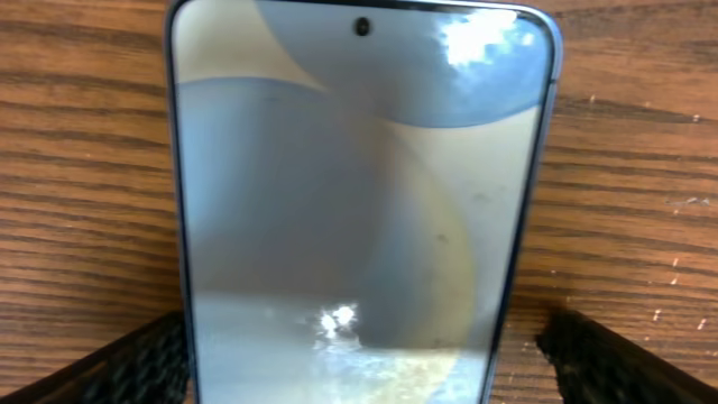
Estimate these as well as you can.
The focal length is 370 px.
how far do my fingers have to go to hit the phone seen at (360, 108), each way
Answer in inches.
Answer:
Travel 0.0 inches right, 2.2 inches up and 0.3 inches forward.
